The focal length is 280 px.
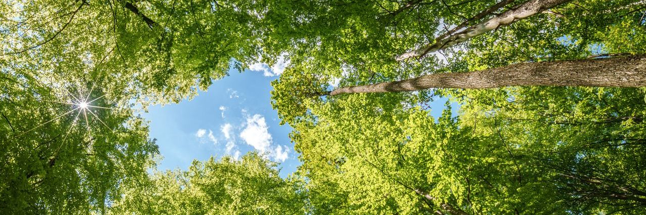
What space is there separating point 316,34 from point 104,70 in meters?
7.49

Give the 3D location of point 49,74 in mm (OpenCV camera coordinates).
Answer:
(-9147, -1108, 7399)

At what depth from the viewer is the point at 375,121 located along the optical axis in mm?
10839

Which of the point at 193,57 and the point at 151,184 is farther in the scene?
the point at 151,184

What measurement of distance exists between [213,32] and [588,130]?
42.2ft

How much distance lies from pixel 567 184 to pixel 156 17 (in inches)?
568

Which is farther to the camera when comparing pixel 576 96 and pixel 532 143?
pixel 532 143

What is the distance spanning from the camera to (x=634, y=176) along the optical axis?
11989 mm

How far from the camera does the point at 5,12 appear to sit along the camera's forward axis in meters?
6.31

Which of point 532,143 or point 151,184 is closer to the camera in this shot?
point 151,184

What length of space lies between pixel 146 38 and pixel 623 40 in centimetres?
1305

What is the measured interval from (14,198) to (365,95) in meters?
10.9

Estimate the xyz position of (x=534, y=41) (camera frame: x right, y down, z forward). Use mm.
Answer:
(5475, -1855, 9714)

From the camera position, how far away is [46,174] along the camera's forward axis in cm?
563

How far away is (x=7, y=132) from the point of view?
5.16m

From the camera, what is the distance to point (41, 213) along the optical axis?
20.0ft

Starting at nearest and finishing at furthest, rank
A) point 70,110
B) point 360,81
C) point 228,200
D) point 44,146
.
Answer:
point 44,146, point 70,110, point 228,200, point 360,81

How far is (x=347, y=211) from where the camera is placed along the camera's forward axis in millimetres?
9418

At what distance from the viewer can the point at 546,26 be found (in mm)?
9718

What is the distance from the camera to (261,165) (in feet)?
50.5

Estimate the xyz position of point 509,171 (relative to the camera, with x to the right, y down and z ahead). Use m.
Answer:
(5.81, 2.18, 11.63)

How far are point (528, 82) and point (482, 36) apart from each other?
4.93 m

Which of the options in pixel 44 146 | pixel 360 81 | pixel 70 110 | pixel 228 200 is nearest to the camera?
pixel 44 146
